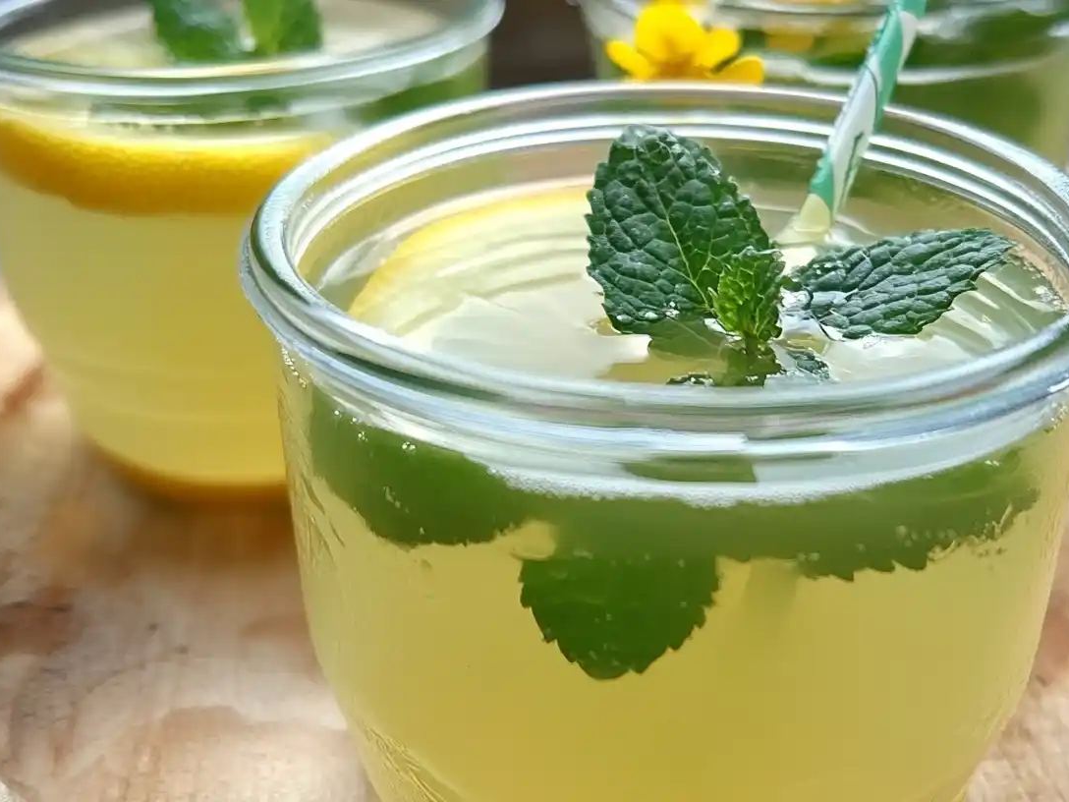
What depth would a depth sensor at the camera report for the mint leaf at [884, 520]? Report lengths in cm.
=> roughly 21.2 cm
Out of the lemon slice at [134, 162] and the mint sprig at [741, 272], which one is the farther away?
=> the lemon slice
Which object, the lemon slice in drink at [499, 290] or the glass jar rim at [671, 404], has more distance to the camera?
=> the lemon slice in drink
